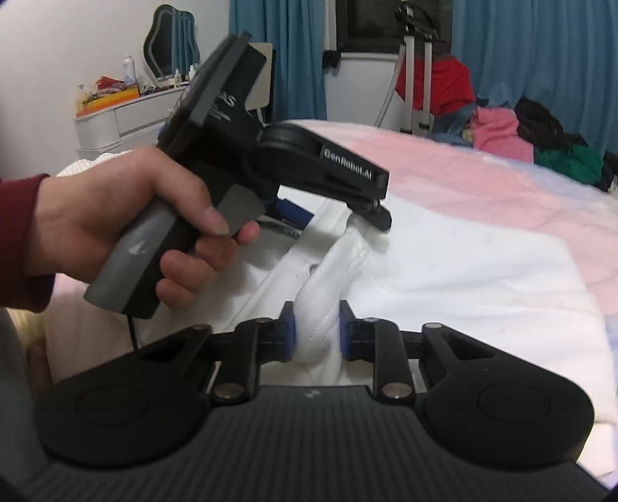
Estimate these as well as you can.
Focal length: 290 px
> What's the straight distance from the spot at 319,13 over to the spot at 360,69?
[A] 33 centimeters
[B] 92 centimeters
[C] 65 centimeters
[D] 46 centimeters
[D] 46 centimeters
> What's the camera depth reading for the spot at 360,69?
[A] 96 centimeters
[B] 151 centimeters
[B] 151 centimeters
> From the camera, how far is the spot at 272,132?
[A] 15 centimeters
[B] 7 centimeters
[A] 15 centimeters
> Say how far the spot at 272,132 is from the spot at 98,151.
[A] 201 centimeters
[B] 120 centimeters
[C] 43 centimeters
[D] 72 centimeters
[B] 120 centimeters
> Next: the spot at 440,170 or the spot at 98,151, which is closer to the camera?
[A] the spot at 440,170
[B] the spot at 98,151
[A] the spot at 440,170
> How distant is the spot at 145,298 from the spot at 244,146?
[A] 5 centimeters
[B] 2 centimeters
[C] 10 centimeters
[C] 10 centimeters
